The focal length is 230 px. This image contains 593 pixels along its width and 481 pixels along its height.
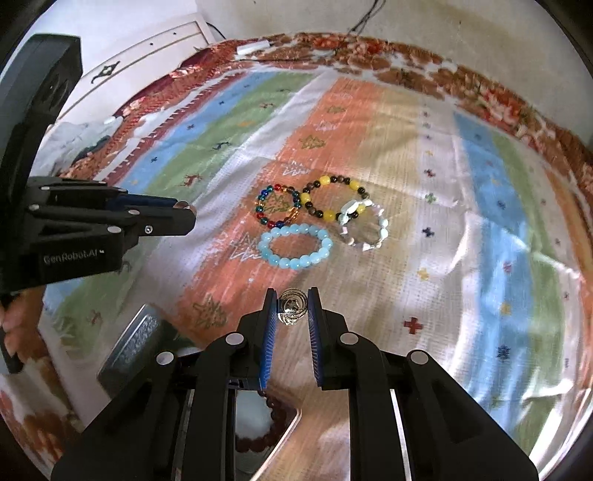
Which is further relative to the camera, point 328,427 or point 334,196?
point 334,196

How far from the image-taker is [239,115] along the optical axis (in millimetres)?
411

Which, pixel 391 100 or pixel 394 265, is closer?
pixel 394 265

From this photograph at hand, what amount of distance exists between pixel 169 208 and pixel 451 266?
0.920ft

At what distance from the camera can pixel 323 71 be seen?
53.3 cm

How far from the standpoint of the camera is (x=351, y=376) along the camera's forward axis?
65 mm

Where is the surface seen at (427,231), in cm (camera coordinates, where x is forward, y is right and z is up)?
(24.4, 15.9, 1.4)

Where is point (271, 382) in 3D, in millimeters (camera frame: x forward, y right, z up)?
(175, -22, -125)

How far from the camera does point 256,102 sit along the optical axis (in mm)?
441

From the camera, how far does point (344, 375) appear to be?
6.5cm

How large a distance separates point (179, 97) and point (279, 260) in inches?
25.16

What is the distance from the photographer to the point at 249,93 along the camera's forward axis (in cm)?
47.6

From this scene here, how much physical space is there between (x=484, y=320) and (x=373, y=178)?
0.235 m

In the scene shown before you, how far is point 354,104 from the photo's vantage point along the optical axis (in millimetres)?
413

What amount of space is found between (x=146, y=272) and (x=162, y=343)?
0.100 m

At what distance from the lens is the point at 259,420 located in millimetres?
152

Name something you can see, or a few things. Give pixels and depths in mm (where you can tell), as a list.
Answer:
- box (137,344): 144 mm
- small gold ornament (293,307): 122 mm
- dark red bead bracelet (267,429)

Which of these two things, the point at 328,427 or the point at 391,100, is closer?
the point at 328,427
